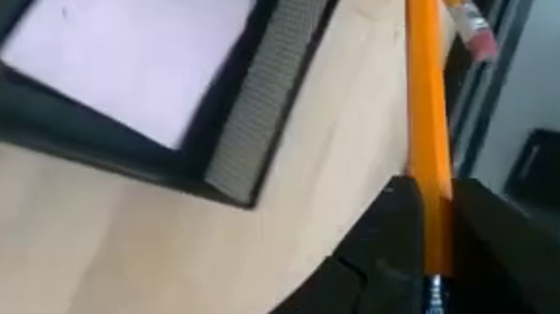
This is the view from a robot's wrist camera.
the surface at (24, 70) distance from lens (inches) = 9.3
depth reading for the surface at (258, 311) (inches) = 13.3
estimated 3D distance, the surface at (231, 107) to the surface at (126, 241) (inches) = 2.9
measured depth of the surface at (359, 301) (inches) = 2.5
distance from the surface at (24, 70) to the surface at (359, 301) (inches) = 8.0
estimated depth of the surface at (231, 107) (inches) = 11.3
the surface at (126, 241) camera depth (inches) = 11.3
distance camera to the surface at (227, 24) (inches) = 10.9
